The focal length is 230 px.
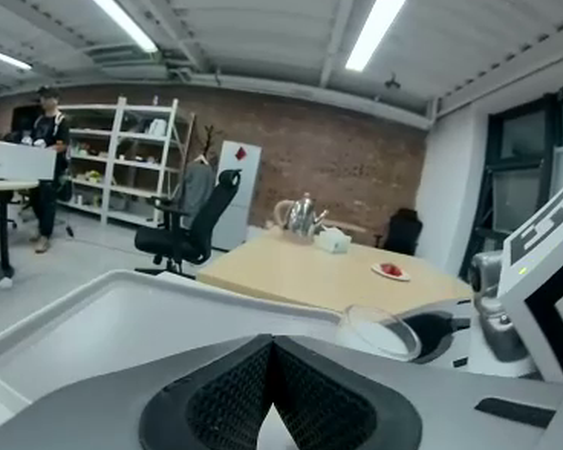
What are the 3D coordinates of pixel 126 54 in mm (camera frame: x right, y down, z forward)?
(-2299, -2584, 2564)

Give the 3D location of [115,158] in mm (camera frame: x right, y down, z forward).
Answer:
(-2532, -1025, 2977)

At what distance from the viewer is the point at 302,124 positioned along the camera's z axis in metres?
3.39

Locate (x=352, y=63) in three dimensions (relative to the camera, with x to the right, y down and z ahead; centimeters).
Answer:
(77.3, -170.6, 211.8)

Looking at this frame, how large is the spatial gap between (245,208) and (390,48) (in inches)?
103.50

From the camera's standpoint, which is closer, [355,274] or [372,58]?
[355,274]

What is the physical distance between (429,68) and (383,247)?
8.486ft

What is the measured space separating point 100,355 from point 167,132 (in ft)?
10.89

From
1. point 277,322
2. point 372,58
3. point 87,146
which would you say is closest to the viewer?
point 277,322

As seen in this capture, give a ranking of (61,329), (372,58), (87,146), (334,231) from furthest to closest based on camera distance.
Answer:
(87,146) → (372,58) → (334,231) → (61,329)

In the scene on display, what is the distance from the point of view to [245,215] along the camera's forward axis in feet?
9.96

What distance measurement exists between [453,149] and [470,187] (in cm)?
62.6

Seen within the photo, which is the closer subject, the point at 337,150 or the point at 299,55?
the point at 299,55

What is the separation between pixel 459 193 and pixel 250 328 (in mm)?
3177

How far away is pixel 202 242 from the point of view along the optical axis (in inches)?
67.50

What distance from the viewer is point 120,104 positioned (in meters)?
2.76

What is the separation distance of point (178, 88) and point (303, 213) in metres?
3.65

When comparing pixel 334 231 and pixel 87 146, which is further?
pixel 87 146

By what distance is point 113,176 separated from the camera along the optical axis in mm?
3377

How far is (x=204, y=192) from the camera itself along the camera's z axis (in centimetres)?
299.5

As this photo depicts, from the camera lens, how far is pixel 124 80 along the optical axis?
10.608ft

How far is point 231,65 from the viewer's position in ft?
10.45

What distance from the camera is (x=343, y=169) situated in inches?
136.86
